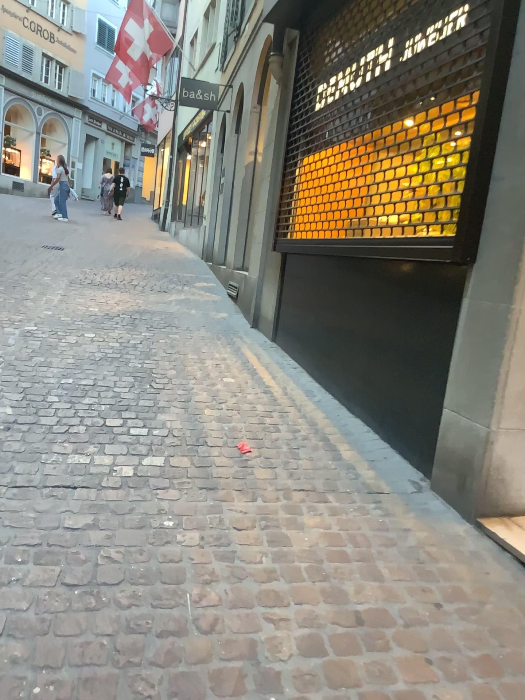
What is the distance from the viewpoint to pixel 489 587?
2.00m

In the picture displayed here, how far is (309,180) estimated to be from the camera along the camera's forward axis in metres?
4.32

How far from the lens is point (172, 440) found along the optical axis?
2889 mm

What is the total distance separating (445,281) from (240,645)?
186 cm

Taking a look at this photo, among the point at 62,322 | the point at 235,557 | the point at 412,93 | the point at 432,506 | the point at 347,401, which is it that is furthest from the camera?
the point at 62,322

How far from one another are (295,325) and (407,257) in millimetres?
1796

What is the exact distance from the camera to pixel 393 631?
172cm

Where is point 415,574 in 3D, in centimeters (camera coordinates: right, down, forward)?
(54, 81, 202)

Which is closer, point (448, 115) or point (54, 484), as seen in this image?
point (54, 484)

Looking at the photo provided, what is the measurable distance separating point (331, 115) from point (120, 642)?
3.63 m

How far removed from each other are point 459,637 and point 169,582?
0.89 meters

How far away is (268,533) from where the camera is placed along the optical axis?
2.18 meters

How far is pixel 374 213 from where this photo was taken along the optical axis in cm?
333

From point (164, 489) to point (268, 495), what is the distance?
1.43 feet

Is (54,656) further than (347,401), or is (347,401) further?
(347,401)

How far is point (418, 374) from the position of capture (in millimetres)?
2904

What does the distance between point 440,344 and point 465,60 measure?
1.30 metres

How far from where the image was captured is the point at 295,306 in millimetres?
4762

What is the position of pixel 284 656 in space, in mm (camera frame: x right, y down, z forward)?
(62, 853, 1582)

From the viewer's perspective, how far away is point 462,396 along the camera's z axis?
252 cm

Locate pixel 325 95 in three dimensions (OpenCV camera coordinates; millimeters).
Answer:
(470, -1813, 4281)

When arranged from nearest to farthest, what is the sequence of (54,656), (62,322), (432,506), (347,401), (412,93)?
(54,656) < (432,506) < (412,93) < (347,401) < (62,322)

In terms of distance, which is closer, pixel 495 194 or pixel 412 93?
pixel 495 194
